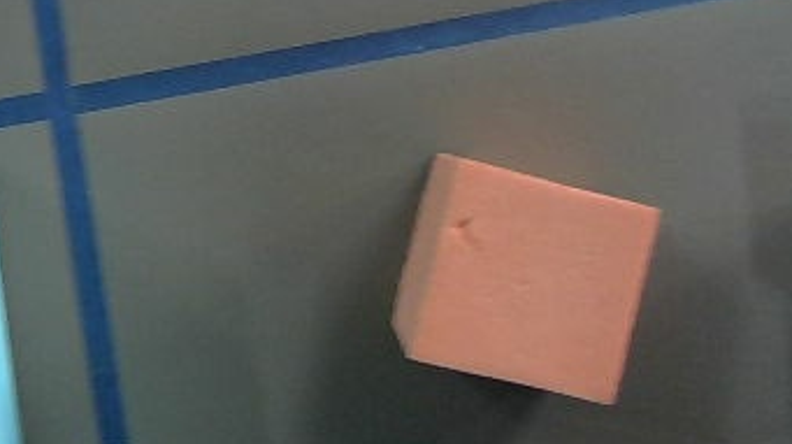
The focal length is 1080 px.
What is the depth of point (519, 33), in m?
0.38
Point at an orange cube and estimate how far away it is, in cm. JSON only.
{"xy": [523, 275], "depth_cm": 32.0}
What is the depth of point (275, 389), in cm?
37.1
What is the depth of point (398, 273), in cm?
37.4
